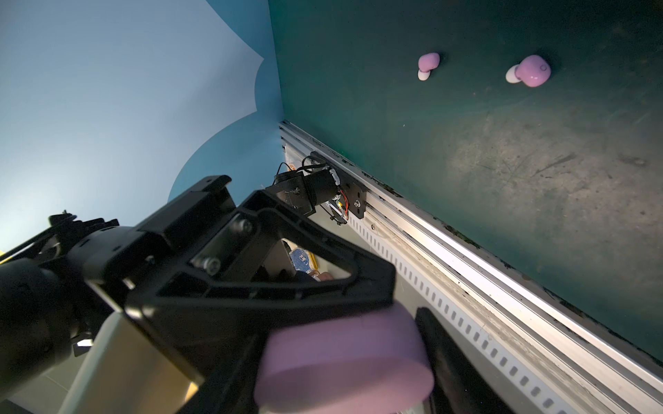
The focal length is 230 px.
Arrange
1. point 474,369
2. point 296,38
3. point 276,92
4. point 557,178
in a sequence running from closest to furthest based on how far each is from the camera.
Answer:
point 474,369
point 557,178
point 296,38
point 276,92

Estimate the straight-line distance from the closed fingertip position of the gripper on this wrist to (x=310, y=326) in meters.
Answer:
0.024

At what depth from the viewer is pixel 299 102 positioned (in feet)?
1.785

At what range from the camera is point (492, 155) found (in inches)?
8.77

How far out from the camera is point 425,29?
0.240 metres

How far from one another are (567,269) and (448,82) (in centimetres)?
19.0

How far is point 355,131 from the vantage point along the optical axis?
0.394m

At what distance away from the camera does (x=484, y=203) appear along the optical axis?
0.243m

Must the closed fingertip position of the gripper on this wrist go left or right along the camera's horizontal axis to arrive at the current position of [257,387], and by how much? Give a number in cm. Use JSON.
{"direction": "left", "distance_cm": 2.0}

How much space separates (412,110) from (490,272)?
197mm

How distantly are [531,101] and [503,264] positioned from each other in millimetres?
156

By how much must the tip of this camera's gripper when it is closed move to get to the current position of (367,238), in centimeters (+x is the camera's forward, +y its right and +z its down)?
(36.7, 6.9, 4.1)

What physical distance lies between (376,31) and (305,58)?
0.208 meters

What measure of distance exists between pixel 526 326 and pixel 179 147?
736 mm

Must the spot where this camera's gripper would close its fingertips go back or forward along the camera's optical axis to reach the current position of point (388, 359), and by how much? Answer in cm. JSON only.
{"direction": "back", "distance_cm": 2.9}

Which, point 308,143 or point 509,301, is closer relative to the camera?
point 509,301

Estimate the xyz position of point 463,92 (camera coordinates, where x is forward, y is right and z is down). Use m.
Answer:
(0.227, 0.127, -0.088)

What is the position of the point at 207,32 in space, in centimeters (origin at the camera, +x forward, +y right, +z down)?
(52.9, -28.8, -33.3)

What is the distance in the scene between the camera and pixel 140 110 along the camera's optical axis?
526mm

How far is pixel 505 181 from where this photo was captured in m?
0.219

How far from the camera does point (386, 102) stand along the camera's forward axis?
0.316 m

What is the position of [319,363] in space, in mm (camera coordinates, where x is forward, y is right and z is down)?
(65, -4, 46)

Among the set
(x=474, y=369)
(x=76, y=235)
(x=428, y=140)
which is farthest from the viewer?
(x=428, y=140)

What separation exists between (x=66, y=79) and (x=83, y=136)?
0.106 metres

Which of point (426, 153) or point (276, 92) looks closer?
point (426, 153)

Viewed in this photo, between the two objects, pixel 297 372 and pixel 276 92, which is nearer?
pixel 297 372

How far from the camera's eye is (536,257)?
0.711 ft
